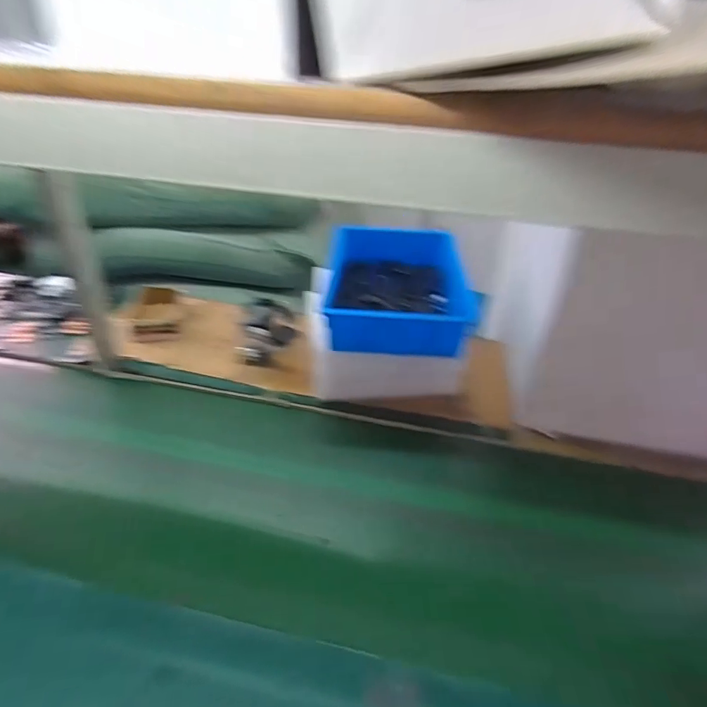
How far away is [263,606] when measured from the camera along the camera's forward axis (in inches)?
28.93

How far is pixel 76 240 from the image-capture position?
0.858 m

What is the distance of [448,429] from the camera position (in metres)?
0.927

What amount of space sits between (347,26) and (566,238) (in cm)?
68.3

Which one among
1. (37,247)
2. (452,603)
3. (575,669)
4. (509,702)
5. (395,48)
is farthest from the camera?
(37,247)

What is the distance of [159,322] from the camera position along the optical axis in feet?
3.542

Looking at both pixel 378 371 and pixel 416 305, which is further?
pixel 378 371

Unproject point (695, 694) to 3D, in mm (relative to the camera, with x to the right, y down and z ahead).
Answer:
(499, 497, 662)

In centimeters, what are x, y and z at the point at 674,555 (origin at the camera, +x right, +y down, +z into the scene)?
(49.4, 31.2, 69.8)

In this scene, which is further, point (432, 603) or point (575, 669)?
point (575, 669)

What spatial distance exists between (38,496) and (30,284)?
868 mm

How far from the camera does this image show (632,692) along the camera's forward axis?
750 millimetres

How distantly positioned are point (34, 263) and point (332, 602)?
2332 millimetres

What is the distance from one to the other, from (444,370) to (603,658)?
590 mm

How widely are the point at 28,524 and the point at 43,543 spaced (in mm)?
35

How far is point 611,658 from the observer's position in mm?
791

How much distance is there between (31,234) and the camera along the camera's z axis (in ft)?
7.204

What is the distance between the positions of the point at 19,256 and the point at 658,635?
2779 mm

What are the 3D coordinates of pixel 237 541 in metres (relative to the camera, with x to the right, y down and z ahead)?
(-0.195, 0.319, 0.767)

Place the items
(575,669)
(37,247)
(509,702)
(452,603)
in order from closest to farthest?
(509,702)
(452,603)
(575,669)
(37,247)

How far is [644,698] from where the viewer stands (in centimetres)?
73.0

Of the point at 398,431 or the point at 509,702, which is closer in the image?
the point at 509,702

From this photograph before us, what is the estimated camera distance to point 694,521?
676 mm
